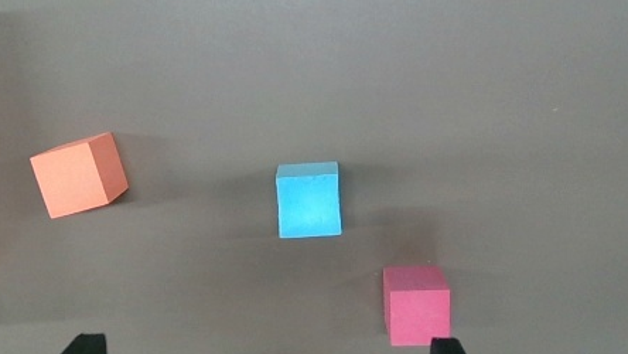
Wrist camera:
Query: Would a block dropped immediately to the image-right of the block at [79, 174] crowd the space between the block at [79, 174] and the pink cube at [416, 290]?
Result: yes
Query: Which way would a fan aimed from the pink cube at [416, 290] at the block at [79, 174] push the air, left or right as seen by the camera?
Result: left
